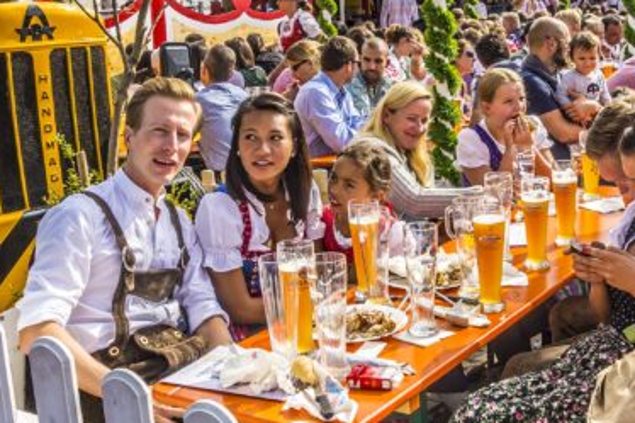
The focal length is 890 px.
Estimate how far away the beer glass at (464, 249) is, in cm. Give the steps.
Edge pixels: (461, 195), (464, 301)
Actual span ≈ 32.4 cm
Apparent span = √((464 - 461)² + (301 - 195)²) = 106 px
Distance = focal length × actual span / apparent span = 890 × 32.4 / 106 = 272.0 cm
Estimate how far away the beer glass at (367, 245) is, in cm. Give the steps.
Edge pixels: (364, 201), (366, 300)
Actual span ≈ 29.6 cm
Apparent span = √((366 - 364)² + (300 - 201)²) = 99 px
Distance = focal length × actual span / apparent span = 890 × 29.6 / 99 = 266.1 cm
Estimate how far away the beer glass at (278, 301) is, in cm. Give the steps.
Edge pixels: (272, 254), (288, 359)
Actual span ≈ 26.8 cm
Apparent span = √((288 - 272)² + (359 - 254)²) = 106 px
Distance = focal length × actual span / apparent span = 890 × 26.8 / 106 = 225.0 cm
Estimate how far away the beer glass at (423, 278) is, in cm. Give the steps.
Edge pixels: (421, 220), (420, 337)
Actual span ≈ 32.2 cm
Apparent span = √((421 - 420)² + (337 - 220)²) = 117 px
Distance = focal length × actual span / apparent span = 890 × 32.2 / 117 = 244.9 cm
